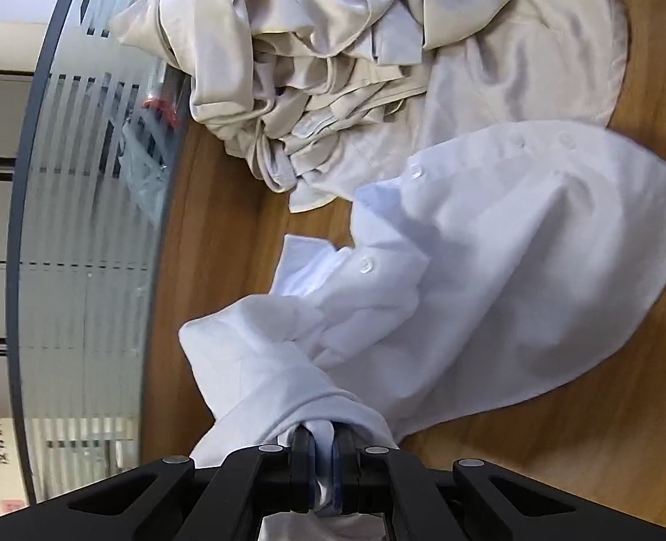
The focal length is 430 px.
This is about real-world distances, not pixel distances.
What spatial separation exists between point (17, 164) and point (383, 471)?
548 millimetres

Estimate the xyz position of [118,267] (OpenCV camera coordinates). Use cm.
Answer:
(-28.8, -1.0, 53.6)

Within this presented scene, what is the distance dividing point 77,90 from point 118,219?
184 mm

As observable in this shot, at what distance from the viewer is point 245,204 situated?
59.2 centimetres

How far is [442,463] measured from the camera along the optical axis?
0.29m

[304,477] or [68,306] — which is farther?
[68,306]

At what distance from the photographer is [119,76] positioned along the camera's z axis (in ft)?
1.53

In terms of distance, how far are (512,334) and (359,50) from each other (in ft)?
0.82

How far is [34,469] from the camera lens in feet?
1.71

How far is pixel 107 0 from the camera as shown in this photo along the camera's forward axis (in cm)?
41.5

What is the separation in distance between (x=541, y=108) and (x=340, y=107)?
0.618 feet

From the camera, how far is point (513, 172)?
0.26 metres

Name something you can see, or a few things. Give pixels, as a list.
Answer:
- white shirt [501, 281]

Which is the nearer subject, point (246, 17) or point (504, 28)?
point (504, 28)

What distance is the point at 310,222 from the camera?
0.48 metres

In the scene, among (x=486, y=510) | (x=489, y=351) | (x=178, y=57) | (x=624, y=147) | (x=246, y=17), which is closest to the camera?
(x=486, y=510)

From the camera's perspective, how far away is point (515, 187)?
0.837ft

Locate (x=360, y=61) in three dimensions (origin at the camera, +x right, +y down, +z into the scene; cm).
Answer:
(2.4, -18.4, 35.0)
